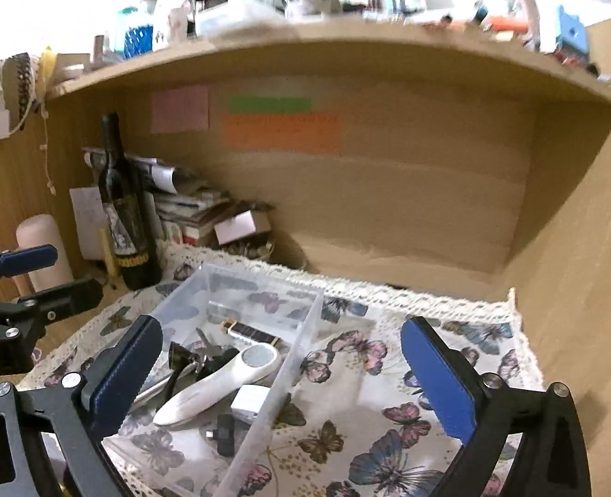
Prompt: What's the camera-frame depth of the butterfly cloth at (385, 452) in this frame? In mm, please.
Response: 213 mm

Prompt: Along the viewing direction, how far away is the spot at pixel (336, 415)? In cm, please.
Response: 25.3 cm

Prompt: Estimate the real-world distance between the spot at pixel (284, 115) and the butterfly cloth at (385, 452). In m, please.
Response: 0.465 m

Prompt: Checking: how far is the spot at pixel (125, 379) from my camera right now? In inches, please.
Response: 2.8 in

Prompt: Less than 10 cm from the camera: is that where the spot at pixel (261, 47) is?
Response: No

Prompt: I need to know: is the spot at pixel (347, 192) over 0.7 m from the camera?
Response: No

